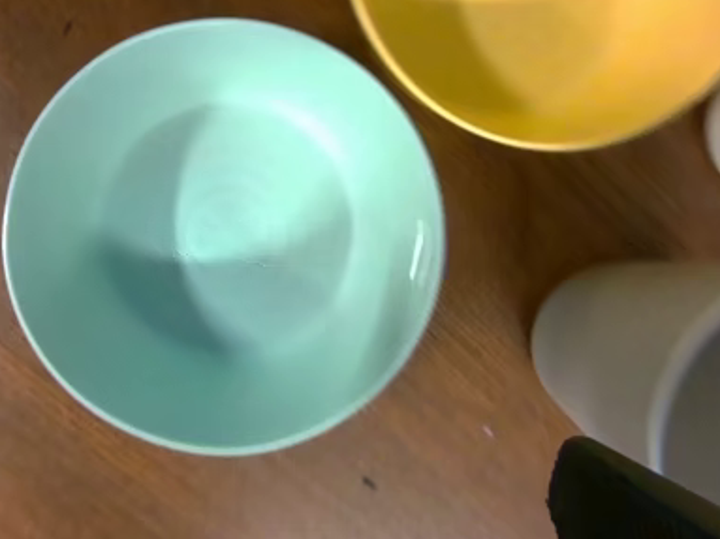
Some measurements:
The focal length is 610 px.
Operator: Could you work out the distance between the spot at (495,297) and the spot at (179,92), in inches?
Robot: 5.2in
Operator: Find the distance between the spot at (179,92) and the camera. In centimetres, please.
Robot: 18.9cm
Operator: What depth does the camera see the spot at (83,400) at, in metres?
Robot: 0.158m
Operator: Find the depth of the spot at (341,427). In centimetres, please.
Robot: 22.6cm
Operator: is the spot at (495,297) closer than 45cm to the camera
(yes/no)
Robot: yes
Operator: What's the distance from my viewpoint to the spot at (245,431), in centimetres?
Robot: 17.9cm
